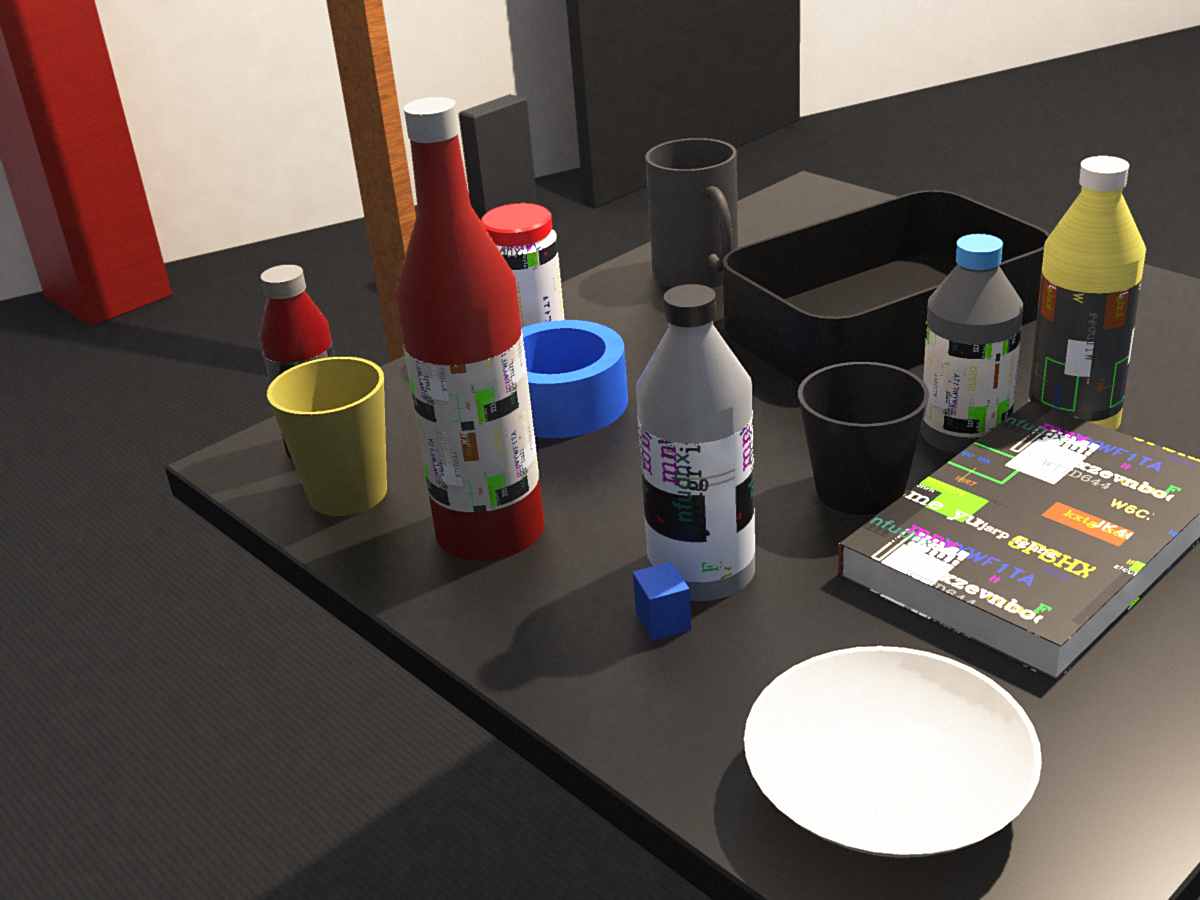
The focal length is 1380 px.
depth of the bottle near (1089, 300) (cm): 94
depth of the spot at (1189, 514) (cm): 87
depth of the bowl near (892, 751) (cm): 75
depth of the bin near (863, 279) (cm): 124
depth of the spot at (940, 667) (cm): 76
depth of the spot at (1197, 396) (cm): 104
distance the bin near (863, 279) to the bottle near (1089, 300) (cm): 32
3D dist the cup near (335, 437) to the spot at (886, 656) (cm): 40
